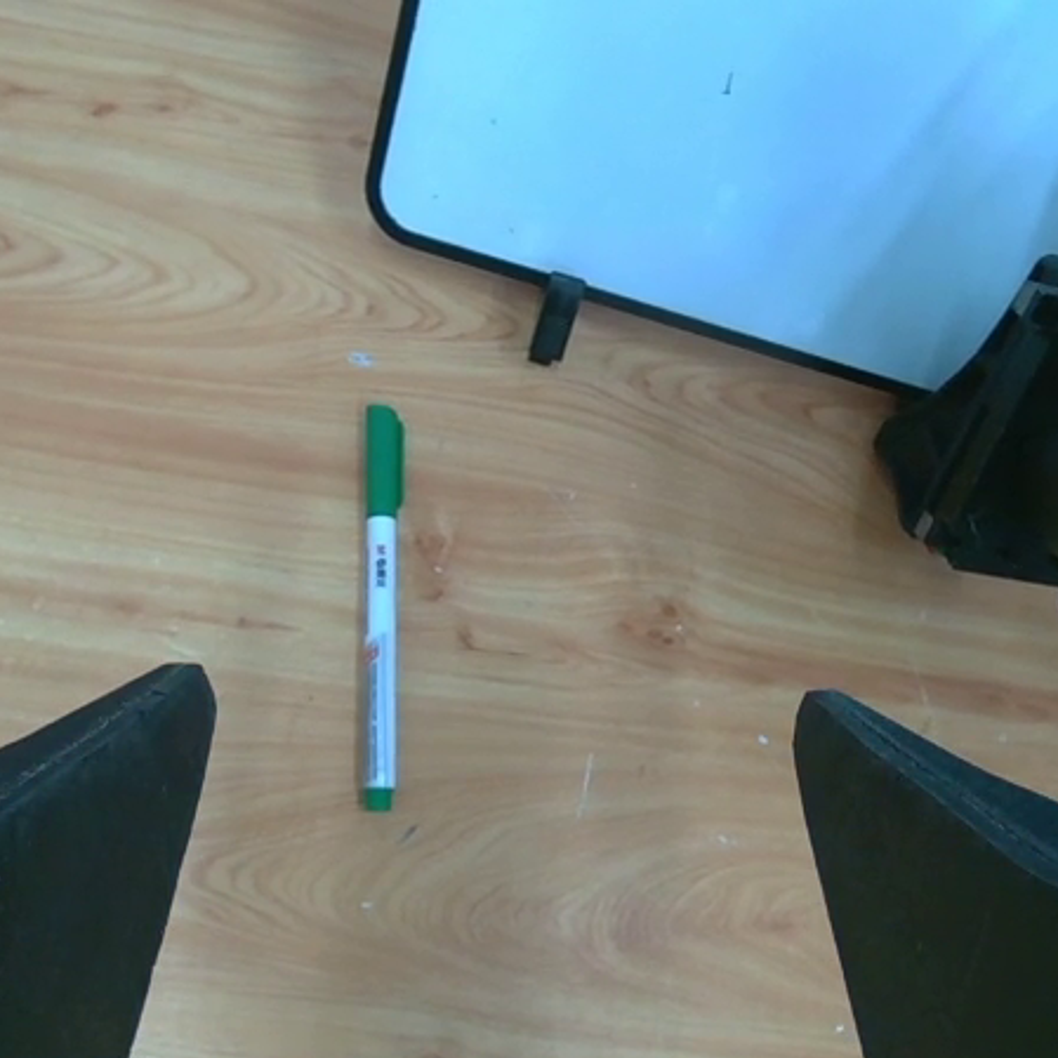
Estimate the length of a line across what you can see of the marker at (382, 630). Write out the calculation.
Real size ≈ 14.1 cm
Endpoints: (381, 811), (385, 406)
Apparent size = sqrt((385 - 381)^2 + (811 - 406)^2) = 405 px
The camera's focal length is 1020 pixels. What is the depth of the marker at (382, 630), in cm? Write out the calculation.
Distance from the camera = focal length * real size / apparent size = 1020 * 14.1 / 405 = 35.5 cm
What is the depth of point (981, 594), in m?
0.414
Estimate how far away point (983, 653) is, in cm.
40.7
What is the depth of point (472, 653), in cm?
35.8
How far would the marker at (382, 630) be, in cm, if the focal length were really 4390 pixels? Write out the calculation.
Distance from the camera = focal length * real size / apparent size = 4390 * 14.1 / 405 = 152.8 cm
